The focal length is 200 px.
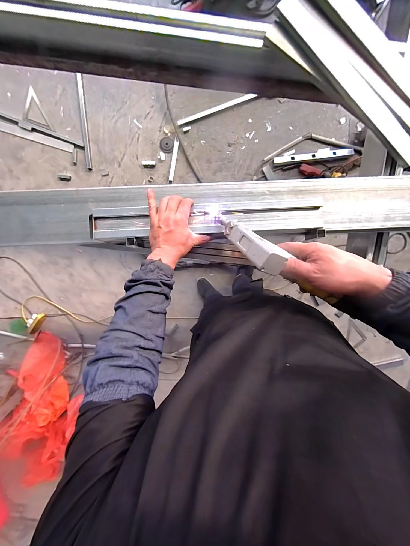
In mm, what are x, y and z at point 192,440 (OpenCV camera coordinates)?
(-12, 164, 200)

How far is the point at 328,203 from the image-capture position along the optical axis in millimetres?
550

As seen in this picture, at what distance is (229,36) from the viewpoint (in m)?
0.561

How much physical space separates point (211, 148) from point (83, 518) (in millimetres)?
1537

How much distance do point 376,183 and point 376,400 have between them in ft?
1.962

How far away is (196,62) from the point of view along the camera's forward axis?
0.610 metres

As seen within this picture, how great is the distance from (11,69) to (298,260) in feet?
6.230

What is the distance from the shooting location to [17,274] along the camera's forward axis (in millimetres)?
1330

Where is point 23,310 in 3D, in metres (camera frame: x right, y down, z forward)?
(-1.200, 0.249, 1.357)

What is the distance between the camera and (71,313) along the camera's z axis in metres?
1.409

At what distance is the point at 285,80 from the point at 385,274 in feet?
2.233

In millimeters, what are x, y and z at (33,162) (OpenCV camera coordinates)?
(-1084, -695, 1292)

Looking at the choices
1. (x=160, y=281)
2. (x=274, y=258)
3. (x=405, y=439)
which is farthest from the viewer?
(x=160, y=281)

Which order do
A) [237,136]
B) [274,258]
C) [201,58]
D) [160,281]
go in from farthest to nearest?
[237,136] → [201,58] → [160,281] → [274,258]

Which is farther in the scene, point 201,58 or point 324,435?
point 201,58

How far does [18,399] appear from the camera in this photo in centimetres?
123.2

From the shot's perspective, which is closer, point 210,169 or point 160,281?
point 160,281

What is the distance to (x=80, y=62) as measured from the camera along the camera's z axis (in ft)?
2.131

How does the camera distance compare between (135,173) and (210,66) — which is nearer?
(210,66)

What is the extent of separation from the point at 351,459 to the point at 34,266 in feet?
5.525

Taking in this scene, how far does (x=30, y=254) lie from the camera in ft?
4.251

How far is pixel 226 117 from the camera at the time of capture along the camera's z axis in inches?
51.62

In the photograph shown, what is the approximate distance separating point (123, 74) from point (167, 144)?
25.88 inches
